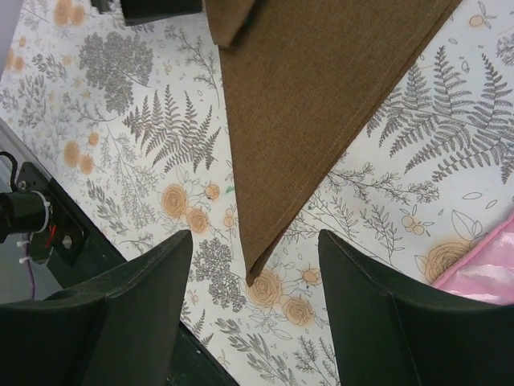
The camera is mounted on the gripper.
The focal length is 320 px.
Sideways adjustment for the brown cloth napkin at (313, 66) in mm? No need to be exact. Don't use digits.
Right by fifty-three millimetres.
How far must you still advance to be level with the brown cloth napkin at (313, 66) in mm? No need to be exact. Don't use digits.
One hundred ninety-nine millimetres.
